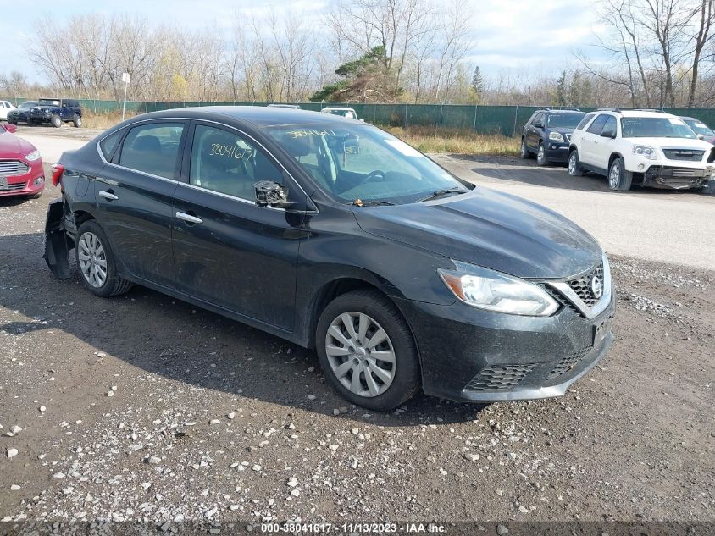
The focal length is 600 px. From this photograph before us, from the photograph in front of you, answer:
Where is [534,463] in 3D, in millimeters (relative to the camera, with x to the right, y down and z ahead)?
(949, 1051, 3216)

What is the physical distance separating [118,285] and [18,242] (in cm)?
305

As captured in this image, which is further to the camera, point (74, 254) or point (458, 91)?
point (458, 91)

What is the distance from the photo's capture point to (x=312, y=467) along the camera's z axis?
3121 millimetres

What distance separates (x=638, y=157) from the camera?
13667 mm

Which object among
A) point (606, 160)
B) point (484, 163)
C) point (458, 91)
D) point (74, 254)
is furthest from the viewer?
point (458, 91)

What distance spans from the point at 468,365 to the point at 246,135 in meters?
2.26

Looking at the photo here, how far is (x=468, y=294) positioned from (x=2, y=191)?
9200 mm

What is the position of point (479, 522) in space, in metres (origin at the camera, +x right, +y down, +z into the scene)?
(0.56, 1.17, 2.75)

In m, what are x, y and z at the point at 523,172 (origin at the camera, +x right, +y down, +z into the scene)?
(5.03, -2.91, 18.17)

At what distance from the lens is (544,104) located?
42.6 meters

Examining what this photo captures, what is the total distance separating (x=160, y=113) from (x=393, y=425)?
328 centimetres

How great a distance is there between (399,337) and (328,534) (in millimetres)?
1161

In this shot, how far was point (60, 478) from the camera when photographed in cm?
299

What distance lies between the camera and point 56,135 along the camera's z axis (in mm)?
31323

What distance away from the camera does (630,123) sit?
14.5 meters

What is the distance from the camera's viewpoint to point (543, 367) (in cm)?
335

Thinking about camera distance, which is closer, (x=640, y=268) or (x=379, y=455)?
(x=379, y=455)

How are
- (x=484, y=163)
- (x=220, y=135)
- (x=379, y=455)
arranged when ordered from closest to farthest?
(x=379, y=455), (x=220, y=135), (x=484, y=163)

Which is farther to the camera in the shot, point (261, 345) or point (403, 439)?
point (261, 345)

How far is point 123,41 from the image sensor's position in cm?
6852

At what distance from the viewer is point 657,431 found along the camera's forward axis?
355cm

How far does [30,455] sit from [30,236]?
5.50 metres
